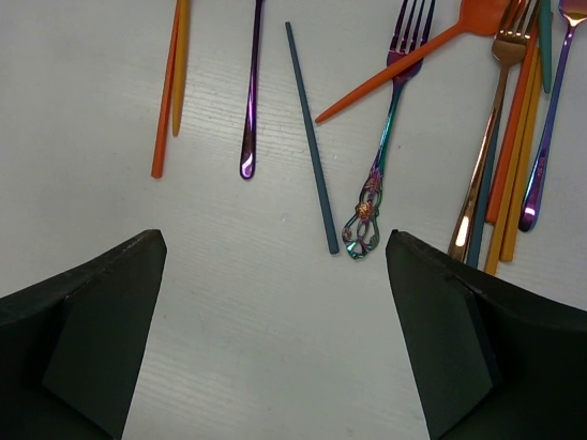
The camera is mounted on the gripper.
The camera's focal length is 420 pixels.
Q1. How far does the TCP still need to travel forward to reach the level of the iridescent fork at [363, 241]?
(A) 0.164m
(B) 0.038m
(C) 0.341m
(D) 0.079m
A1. D

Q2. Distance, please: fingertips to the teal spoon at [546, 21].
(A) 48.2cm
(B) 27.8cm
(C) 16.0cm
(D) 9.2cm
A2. B

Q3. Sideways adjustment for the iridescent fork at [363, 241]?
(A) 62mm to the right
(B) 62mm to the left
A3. A

